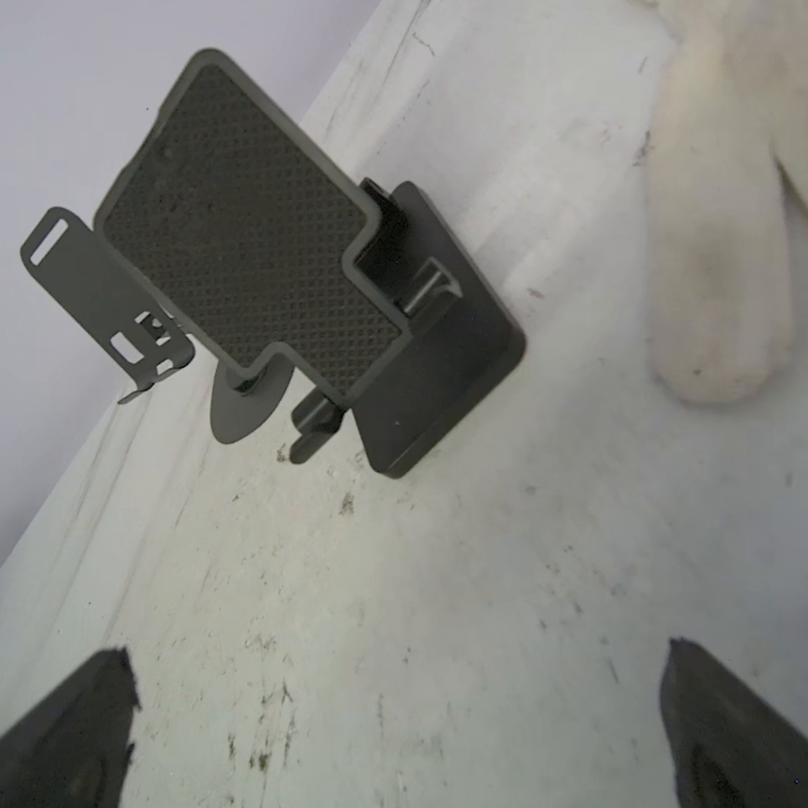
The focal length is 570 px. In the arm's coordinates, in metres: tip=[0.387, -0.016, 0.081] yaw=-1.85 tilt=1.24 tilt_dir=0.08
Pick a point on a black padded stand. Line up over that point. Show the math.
Black padded stand: at (323, 277)
Spot straight below the gripper: (587, 702)
Offset right in the image ≈ -0.027 m
Offset up in the image ≈ 0.101 m
Image right, in the arm's axes = (cos(yaw), sin(yaw)) = (cos(-1.85), sin(-1.85)) = (-0.276, -0.961)
Image up, in the arm's axes = (-sin(yaw), cos(yaw)) = (0.961, -0.276)
Move = offset right · image right + offset up · image up = -0.027 · (-0.276, -0.961) + 0.101 · (0.961, -0.276) = (0.105, -0.002) m
Goal = tip + move = (0.387, -0.016) + (0.105, -0.002) = (0.492, -0.018) m
Length of the move = √(0.105² + (-0.002)²) = 0.105 m
Lined up already (within 0.02 m)? 0.105 ≥ 0.02, so no
